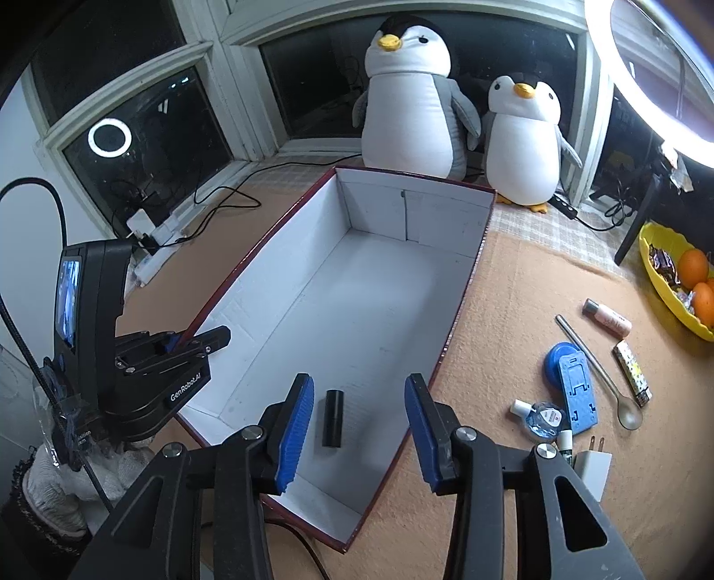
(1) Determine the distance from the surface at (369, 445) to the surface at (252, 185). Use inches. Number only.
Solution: 21.8
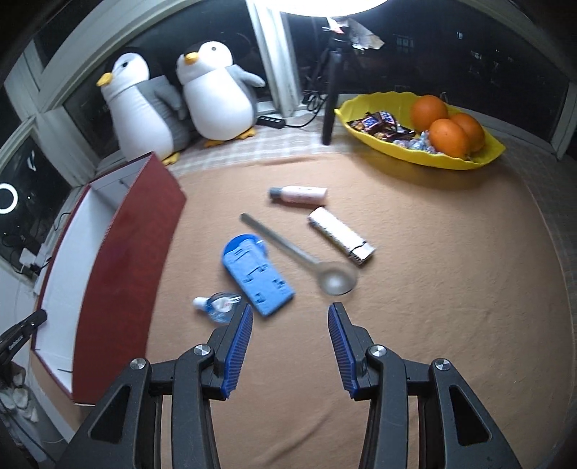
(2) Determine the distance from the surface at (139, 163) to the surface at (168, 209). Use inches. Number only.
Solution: 3.3
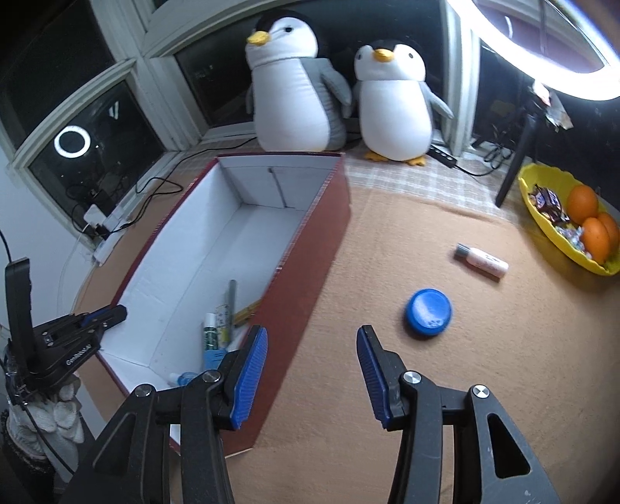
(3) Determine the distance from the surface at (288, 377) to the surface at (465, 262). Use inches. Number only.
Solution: 9.5
